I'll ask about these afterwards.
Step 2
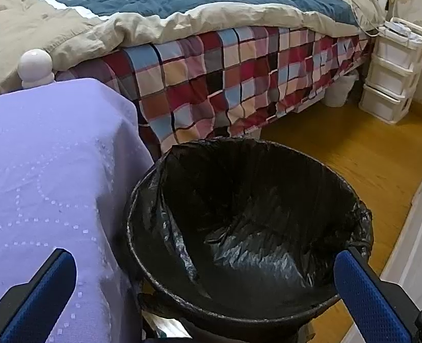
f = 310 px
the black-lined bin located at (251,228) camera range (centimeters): 46
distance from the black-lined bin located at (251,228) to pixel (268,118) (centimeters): 68
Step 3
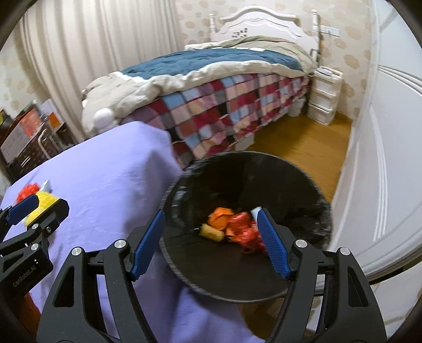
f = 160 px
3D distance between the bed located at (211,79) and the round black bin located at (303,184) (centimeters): 51
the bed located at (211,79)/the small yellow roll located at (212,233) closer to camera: small yellow roll
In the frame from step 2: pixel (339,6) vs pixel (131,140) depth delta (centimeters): 76
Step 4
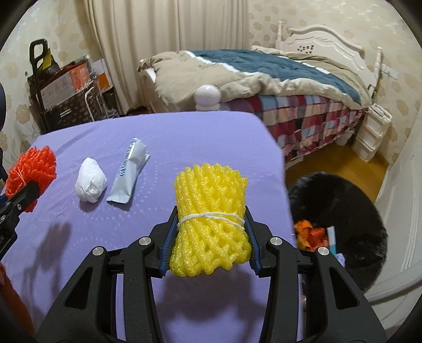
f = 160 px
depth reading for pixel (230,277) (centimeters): 12
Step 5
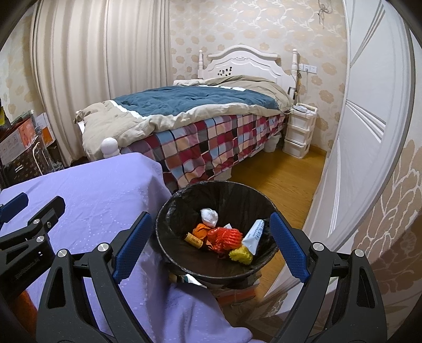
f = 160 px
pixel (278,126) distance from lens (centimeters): 153
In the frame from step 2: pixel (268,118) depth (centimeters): 107
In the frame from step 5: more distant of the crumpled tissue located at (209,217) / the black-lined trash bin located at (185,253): crumpled tissue
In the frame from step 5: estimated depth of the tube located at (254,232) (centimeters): 34
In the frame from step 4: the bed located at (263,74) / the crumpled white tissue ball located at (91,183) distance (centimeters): 50
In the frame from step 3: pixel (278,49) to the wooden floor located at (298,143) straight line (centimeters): 89
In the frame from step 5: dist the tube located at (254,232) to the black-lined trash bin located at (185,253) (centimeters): 16
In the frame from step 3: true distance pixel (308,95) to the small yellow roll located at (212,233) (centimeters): 172
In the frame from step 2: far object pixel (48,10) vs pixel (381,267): pixel (381,267)
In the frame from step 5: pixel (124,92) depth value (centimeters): 179
